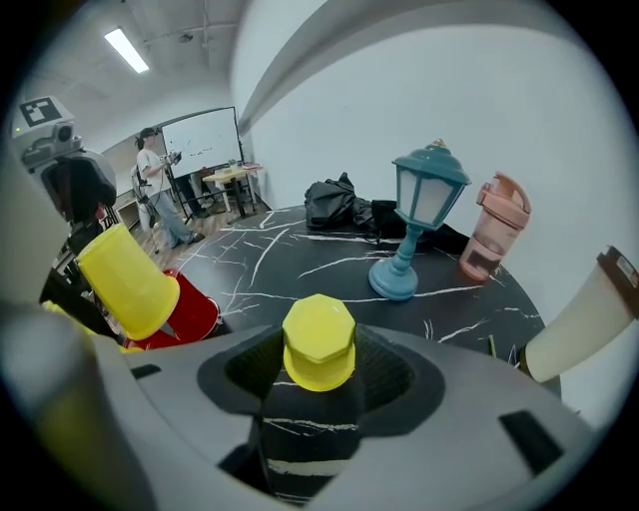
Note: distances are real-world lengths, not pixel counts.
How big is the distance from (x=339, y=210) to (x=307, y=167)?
77.6 cm

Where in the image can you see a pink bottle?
(494, 231)

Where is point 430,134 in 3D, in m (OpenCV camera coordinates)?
(0.315, -0.334, 0.296)

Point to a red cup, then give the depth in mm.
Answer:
[188,311], 132 mm

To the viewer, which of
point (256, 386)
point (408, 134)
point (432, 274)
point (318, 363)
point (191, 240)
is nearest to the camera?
point (256, 386)

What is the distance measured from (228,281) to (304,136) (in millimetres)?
999

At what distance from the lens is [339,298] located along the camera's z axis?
199mm

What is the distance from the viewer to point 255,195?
2.749m

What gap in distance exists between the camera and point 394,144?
40.4cm

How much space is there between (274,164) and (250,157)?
4.989ft

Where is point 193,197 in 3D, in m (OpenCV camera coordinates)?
(-2.426, -1.090, 2.321)

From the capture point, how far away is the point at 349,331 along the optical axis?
10.2 centimetres

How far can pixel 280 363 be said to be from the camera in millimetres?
99

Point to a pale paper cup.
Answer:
(586, 322)

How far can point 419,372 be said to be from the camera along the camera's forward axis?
46mm

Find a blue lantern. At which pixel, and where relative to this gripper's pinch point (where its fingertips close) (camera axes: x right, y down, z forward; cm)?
[420,216], offset (10.6, -8.9, 2.0)

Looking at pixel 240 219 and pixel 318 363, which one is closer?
pixel 318 363

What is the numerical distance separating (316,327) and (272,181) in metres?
1.940

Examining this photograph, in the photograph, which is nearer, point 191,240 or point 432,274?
point 432,274

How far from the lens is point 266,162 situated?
5.537ft

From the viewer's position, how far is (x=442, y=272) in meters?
0.226
